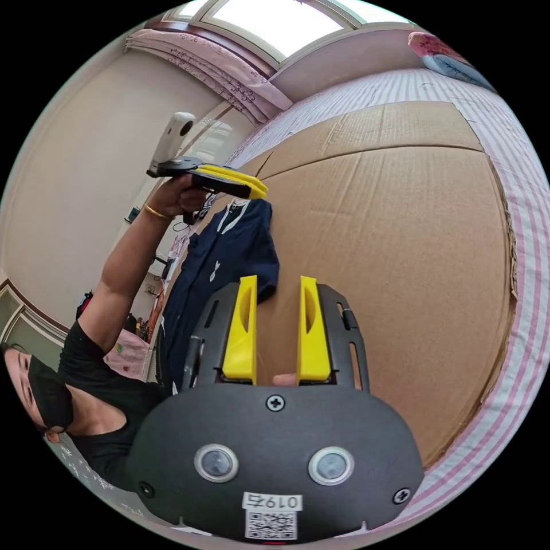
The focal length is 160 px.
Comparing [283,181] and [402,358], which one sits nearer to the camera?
[402,358]

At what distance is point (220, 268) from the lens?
0.614 meters

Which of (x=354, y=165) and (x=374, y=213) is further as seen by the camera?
(x=354, y=165)

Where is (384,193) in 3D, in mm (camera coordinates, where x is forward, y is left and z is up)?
(256, -215, 176)

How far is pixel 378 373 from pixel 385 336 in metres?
0.052

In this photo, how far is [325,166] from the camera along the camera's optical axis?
43.0cm

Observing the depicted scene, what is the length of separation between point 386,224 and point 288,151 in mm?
756

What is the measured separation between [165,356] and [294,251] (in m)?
0.997

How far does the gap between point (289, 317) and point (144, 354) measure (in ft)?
9.181

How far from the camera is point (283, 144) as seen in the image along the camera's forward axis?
31.96 inches

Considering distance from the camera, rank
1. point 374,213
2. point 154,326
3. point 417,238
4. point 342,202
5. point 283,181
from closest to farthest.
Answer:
point 417,238 → point 374,213 → point 342,202 → point 283,181 → point 154,326

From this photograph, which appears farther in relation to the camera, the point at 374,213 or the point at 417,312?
the point at 374,213

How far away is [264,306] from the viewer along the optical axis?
14.47 inches

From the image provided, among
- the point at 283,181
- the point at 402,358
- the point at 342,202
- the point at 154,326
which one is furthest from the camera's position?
the point at 154,326

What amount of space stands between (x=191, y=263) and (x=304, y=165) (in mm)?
868

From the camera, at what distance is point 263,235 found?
0.449m

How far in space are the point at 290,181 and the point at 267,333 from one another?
52.6 centimetres

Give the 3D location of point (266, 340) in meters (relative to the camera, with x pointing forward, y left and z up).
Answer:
(0.329, 0.024, -0.125)

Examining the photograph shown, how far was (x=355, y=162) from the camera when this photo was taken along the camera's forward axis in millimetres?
345

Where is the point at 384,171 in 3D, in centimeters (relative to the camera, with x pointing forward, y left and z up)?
(27.1, -24.3, 25.1)

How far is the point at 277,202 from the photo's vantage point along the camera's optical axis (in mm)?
530

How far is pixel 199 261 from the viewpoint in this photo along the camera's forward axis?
0.868m

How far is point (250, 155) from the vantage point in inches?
59.54
